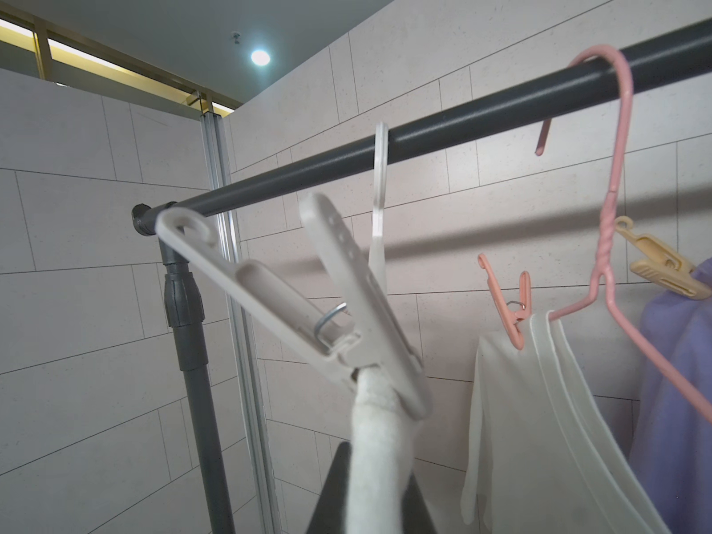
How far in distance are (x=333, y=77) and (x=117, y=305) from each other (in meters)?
0.49

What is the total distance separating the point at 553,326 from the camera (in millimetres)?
185

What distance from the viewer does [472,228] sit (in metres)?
0.37

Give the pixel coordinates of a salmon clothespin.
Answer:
[512,305]

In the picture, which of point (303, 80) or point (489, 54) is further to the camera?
point (303, 80)

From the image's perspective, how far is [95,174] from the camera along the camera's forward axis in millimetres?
509

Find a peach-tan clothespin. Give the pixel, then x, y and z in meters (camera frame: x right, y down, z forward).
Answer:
[665,272], at (0.221, 0.003, 0.205)

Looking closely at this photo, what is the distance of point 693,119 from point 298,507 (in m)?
0.83

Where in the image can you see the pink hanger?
[617, 161]

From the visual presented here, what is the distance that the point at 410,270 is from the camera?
42.7 centimetres

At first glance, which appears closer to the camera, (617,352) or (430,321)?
(617,352)

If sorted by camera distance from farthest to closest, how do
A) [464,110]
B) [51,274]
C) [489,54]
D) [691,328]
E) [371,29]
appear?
1. [51,274]
2. [371,29]
3. [489,54]
4. [691,328]
5. [464,110]

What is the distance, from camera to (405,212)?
42.1 cm

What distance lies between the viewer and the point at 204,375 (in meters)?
0.31

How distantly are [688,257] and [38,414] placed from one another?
799mm

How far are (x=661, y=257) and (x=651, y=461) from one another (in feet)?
0.51

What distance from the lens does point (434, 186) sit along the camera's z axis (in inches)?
15.51

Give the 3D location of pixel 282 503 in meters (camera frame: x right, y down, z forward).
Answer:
(-0.167, 0.505, 0.666)

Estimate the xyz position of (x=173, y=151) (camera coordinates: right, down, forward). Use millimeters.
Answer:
(-350, -206, 599)

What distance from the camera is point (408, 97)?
39.7 centimetres

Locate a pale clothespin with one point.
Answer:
(321, 328)
